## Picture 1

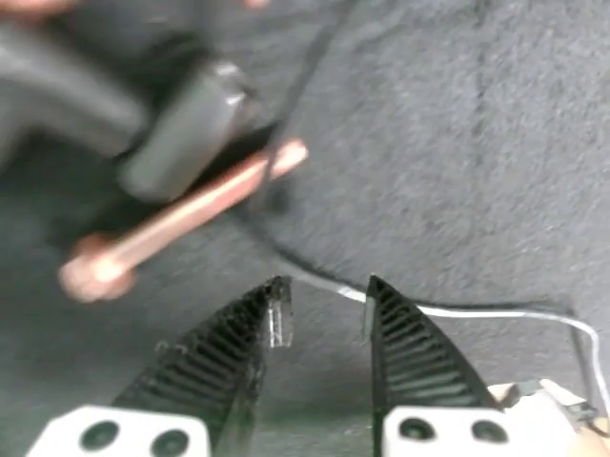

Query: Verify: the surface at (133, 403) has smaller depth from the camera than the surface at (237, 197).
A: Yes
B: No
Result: A: Yes
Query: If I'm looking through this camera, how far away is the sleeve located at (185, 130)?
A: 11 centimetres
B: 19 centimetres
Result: A: 11 centimetres
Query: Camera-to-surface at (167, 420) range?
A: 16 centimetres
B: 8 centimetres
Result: B: 8 centimetres
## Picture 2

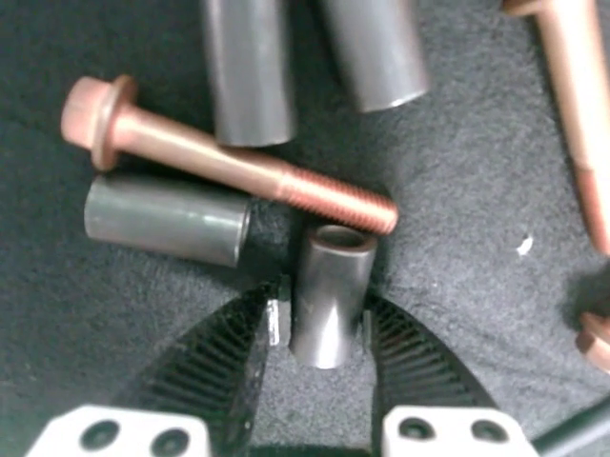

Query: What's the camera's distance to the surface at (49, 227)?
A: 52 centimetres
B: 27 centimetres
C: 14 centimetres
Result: C: 14 centimetres
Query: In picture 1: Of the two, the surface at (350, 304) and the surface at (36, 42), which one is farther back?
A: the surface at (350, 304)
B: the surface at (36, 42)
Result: A: the surface at (350, 304)
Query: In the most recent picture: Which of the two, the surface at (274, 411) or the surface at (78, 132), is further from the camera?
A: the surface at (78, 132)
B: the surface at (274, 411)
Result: B: the surface at (274, 411)
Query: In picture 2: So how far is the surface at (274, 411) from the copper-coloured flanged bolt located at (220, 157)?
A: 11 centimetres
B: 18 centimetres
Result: A: 11 centimetres
